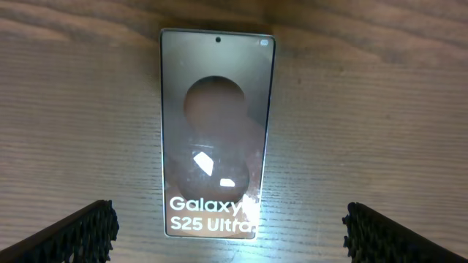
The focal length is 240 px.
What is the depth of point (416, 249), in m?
0.06
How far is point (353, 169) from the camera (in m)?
0.20
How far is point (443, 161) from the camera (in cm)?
20.1
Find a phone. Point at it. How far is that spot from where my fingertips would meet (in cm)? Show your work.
Where the fingertips would meet: at (233, 215), depth: about 9.5 cm
Phone: at (216, 63), depth: about 15.9 cm
Forward = object depth - fingertip depth = 15.9 - 9.5 = 6.4 cm
Right of the fingertips: about -1.2 cm
Down from the fingertips: about -8.0 cm
Straight-line distance = sqrt(forward^2 + right^2 + down^2) = sqrt(6.4^2 + (-1.2)^2 + (-8.0)^2) = 10.3 cm
